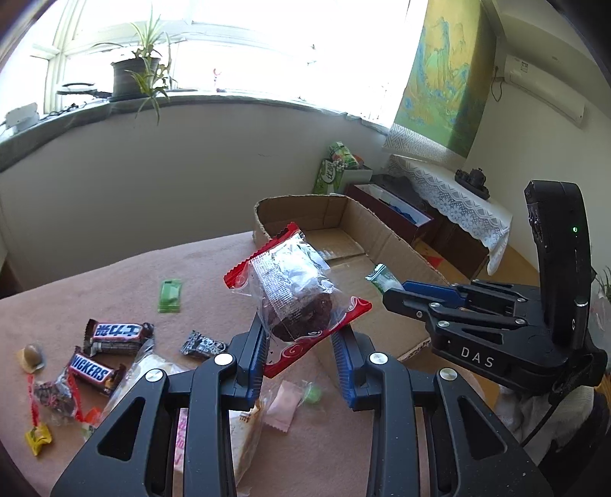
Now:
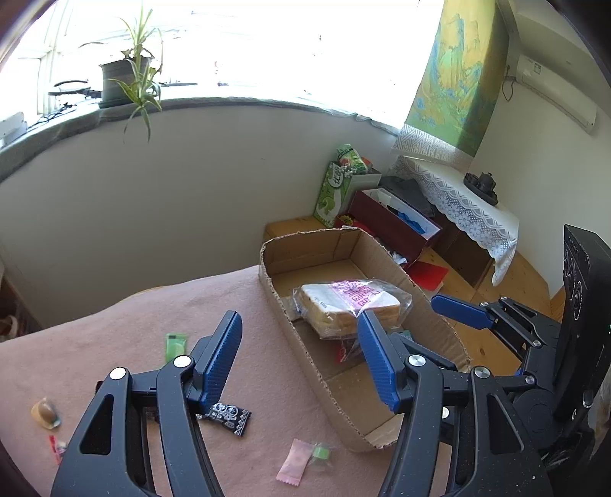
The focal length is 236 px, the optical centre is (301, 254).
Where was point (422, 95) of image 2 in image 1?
[409, 95]
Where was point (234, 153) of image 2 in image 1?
[232, 148]
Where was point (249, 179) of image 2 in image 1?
[246, 173]
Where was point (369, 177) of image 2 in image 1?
[361, 172]
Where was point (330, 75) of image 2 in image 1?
[324, 83]
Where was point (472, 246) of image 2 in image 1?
[467, 240]
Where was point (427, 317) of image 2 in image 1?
[413, 267]
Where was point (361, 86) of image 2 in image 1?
[353, 93]
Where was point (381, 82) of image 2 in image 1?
[373, 88]
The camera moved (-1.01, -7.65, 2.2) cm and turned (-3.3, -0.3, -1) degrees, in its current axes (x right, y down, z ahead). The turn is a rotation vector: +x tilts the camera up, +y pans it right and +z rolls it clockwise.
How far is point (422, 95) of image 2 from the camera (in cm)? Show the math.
In image 1: (409, 95)
Lens distortion: too large to triangulate
Depth by eye: about 76.5 cm
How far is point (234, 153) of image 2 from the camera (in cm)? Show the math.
In image 1: (232, 148)
Lens distortion: too large to triangulate
Depth by eye: about 58.4 cm
